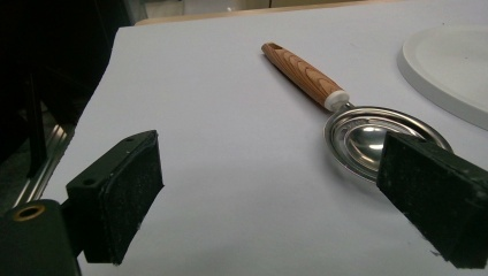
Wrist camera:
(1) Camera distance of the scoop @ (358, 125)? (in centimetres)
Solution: It's roughly 16.5 cm from the lens.
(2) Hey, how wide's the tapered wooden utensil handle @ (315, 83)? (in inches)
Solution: 0.8 in or so.
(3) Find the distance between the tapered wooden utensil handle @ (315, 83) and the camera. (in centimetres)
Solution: Around 19.6 cm.
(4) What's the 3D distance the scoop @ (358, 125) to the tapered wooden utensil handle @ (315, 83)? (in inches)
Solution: 2.0 in
